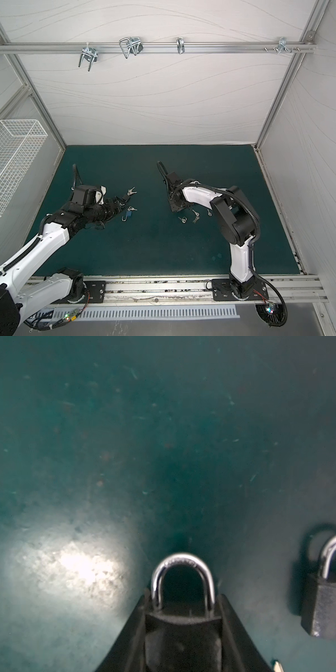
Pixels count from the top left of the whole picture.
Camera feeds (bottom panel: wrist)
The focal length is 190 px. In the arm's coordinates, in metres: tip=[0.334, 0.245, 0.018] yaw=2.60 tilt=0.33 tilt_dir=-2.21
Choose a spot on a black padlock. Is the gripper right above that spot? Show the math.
Black padlock: at (182, 644)
Where the gripper would land: (181, 605)
Error right in the image ~ 0.000 m
Error up in the image ~ 0.000 m
Image right, in the arm's axes = (cos(yaw), sin(yaw)) = (cos(2.60), sin(2.60)) = (-0.857, 0.516)
Image up, in the arm's axes = (-sin(yaw), cos(yaw)) = (-0.516, -0.857)
Move = error right * image right + error up * image up = 0.000 * (-0.857, 0.516) + 0.000 * (-0.516, -0.857) = (0.000, 0.000) m
Target = tip + move = (0.334, 0.245) + (0.000, 0.000) = (0.334, 0.245) m
Distance to move = sqrt(0.000**2 + 0.000**2) = 0.000 m
Lined up (within 0.02 m)? 0.000 < 0.02, so yes
